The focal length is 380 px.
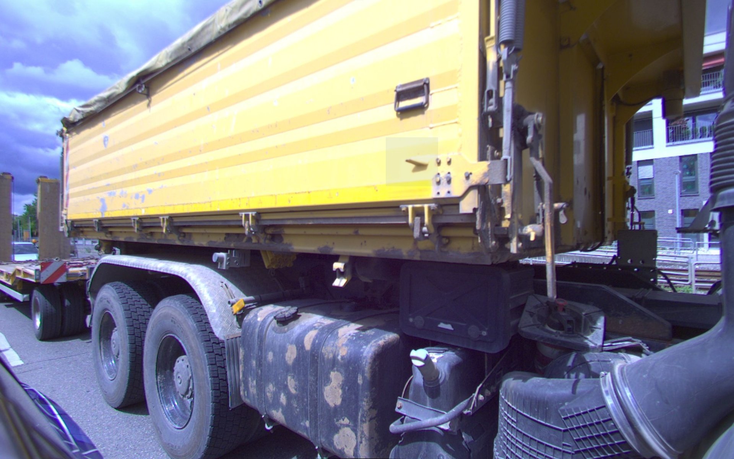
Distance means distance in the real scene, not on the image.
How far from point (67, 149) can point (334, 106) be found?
154 inches

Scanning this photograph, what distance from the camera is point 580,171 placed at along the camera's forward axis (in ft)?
3.88

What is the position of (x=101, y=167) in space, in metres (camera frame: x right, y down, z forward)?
(-2.19, -0.50, 3.22)

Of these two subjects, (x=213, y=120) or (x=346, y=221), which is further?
(x=213, y=120)

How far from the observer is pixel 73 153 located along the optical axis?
3.87 metres

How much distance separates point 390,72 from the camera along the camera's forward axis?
1295 mm

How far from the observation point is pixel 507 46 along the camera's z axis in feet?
3.35

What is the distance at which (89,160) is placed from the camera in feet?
11.5

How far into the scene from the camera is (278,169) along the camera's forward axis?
75.1 inches

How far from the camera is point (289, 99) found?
60.5 inches

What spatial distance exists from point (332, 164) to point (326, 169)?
0.34 meters

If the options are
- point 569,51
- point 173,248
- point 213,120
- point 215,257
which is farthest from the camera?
point 173,248

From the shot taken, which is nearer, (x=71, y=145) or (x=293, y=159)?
(x=293, y=159)

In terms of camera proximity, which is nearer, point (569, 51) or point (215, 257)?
point (569, 51)

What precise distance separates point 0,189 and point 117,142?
41.4ft

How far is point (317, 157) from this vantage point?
188 cm

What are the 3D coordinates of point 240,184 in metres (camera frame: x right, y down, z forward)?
(-0.66, -0.23, 2.09)

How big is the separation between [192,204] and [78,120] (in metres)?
2.57

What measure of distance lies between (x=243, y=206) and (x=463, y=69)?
1.26 meters

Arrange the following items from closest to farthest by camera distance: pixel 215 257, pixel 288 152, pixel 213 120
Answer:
pixel 213 120 < pixel 288 152 < pixel 215 257

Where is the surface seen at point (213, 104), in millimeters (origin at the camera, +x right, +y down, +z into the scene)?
(-653, -528, 1680)

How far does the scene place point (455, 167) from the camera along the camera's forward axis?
112cm

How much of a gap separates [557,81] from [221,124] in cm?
132
